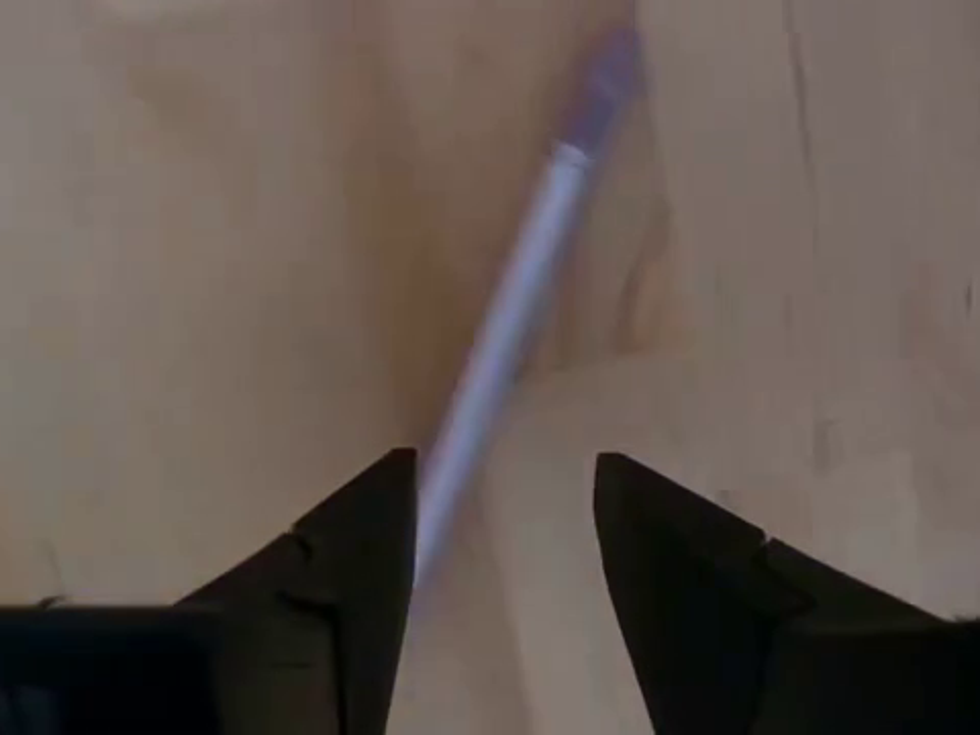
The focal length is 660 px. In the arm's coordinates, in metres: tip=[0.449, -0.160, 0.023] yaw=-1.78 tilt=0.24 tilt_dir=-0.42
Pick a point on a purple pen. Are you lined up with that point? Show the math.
Purple pen: pixel (450, 462)
Spot straight below the gripper: (501, 453)
Gap right in the picture ≈ -0.010 m
Gap up in the picture ≈ -0.001 m
Picture right, in the arm's axes = (cos(yaw), sin(yaw)) = (cos(-1.78), sin(-1.78)) = (-0.208, -0.978)
Picture up, in the arm's axes = (-sin(yaw), cos(yaw)) = (0.978, -0.208)
Move = gap right × picture right + gap up × picture up = -0.010 × (-0.208, -0.978) + (-0.001) × (0.978, -0.208) = (0.001, 0.010) m
New position = tip + move = (0.449, -0.160) + (0.001, 0.010) = (0.450, -0.150) m
Distance to move = √(0.001² + 0.010²) = 0.010 m
Lined up (within 0.02 m)? 0.010 < 0.02, so yes
